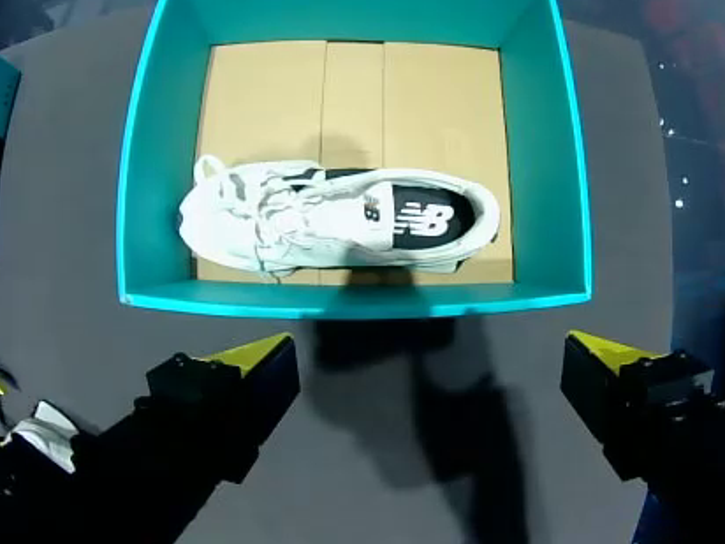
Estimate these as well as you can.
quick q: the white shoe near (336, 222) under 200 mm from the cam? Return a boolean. false
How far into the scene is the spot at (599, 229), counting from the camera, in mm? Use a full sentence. From the viewpoint of this photo, the spot at (599, 229) is 399 mm away.
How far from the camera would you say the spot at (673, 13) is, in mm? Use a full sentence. Along the camera's viewing axis, the spot at (673, 13) is 388 mm out.
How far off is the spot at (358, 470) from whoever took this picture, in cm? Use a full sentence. The spot at (358, 470) sits 39.8 cm from the camera.
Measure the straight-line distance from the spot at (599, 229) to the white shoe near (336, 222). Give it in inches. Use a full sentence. The direct distance between the spot at (599, 229) and the white shoe near (336, 222) works out to 13.2 in.
